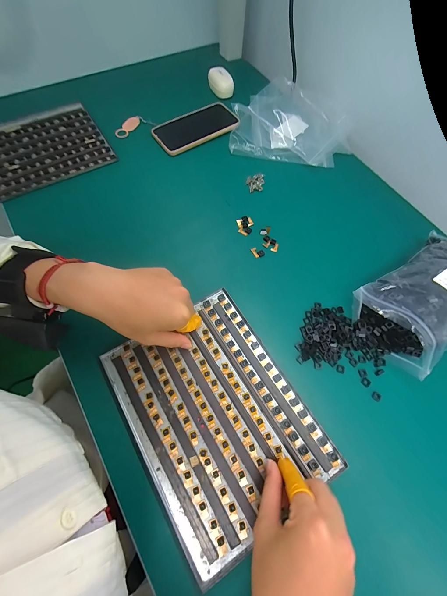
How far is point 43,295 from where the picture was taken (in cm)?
22.4

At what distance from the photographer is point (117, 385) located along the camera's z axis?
0.292 metres

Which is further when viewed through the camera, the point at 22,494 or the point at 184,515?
the point at 184,515

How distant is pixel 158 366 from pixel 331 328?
0.753 feet

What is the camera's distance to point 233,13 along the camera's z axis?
0.527m

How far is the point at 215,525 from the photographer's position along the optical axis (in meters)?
0.245

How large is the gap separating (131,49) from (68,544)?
727mm

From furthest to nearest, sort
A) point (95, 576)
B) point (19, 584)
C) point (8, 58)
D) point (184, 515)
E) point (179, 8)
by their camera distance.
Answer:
point (179, 8) → point (8, 58) → point (184, 515) → point (95, 576) → point (19, 584)

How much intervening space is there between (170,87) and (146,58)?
128 mm

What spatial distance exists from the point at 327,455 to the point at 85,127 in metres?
0.642

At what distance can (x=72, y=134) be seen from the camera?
44.6 centimetres

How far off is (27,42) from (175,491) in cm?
60.7

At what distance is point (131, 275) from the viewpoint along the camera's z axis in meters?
0.243

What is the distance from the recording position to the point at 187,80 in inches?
25.89

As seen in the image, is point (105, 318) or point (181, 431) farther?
point (181, 431)

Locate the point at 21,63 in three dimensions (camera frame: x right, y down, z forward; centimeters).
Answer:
(-33.0, -38.3, 40.1)

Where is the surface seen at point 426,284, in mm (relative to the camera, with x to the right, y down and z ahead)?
(246, -17, 297)

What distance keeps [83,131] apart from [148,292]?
0.413m

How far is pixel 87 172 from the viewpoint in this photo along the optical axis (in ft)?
1.375

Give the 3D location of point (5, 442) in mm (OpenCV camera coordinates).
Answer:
(-162, 108, 182)

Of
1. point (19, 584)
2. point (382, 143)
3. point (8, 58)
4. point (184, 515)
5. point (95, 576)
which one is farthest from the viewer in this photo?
point (382, 143)

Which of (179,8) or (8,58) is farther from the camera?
(179,8)

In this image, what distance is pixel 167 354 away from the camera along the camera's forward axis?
0.309m
